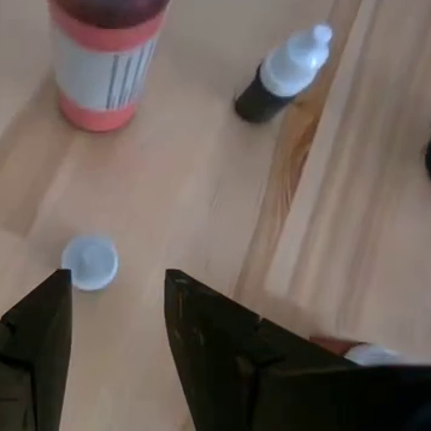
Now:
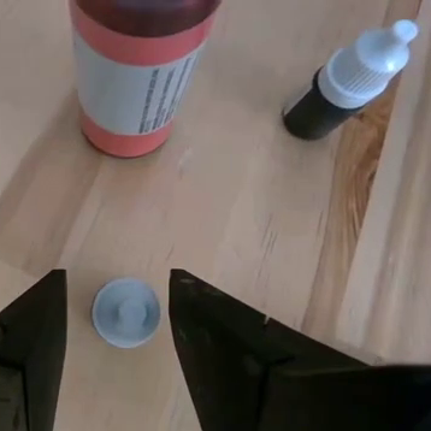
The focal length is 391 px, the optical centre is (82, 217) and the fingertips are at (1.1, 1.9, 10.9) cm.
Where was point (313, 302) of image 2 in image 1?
[248, 260]
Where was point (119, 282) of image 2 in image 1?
[87, 237]
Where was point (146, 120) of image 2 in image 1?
[111, 100]
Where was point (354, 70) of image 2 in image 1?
[287, 65]
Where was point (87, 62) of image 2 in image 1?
[62, 48]
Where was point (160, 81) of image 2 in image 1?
[121, 65]
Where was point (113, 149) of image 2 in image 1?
[85, 124]
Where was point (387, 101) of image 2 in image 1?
[321, 92]
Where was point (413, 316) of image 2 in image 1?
[329, 273]
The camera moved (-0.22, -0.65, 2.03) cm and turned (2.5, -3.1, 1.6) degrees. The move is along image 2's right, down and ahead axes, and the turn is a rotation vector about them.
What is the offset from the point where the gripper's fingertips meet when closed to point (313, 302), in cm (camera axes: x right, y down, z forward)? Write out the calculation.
Same point in image 1: (248, 260)
Lens distortion: small
With the camera's turn undone = (248, 260) rotated by (-2.5, 3.1, -1.6) degrees = (276, 274)
Shift in x = 276 - 313 = -37 px
Pixels from centre = 276 - 82 = 194 px
Depth = (focal length × move right - pixels from centre × move ahead) / shift = (391 × (-0.22) - 194 × 2.03) / (-37) = (-86.02 - 393.82) / (-37) = -479.84 / (-37) = 13.0 cm
Right of the camera = (x - centre x) × depth / focal length = (313 - 82) × 13.0 / 391 = 7.7 cm
Down from the camera = (y - centre y) × depth / focal length = (302 - 217) × 13.0 / 391 = 2.8 cm
From the fingertips = (right, down, depth) - fingertips = (7.7, 2.8, 13.0) - (1.1, 1.9, 10.9) = (6.6, 0.9, 2.1) cm
If I closed now, would that point be between the fingertips? no
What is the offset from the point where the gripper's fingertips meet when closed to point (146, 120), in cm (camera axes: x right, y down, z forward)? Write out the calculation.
Same point in image 1: (111, 100)
Lens distortion: small
With the camera's turn undone = (111, 100) rotated by (-2.5, 3.1, -1.6) degrees = (129, 117)
Shift in x = 129 - 146 = -17 px
Pixels from centre = 129 - 82 = 47 px
Depth = (focal length × move right - pixels from centre × move ahead) / shift = (391 × (-0.22) - 47 × 2.03) / (-17) = (-86.02 - 95.41) / (-17) = -181.43 / (-17) = 10.7 cm
Right of the camera = (x - centre x) × depth / focal length = (146 - 82) × 10.7 / 391 = 1.8 cm
Down from the camera = (y - centre y) × depth / focal length = (120 - 217) × 10.7 / 391 = -2.7 cm
From the fingertips = (right, down, depth) - fingertips = (1.8, -2.7, 10.7) - (1.1, 1.9, 10.9) = (0.7, -4.6, -0.2) cm
If I closed now, would that point be between the fingertips? no
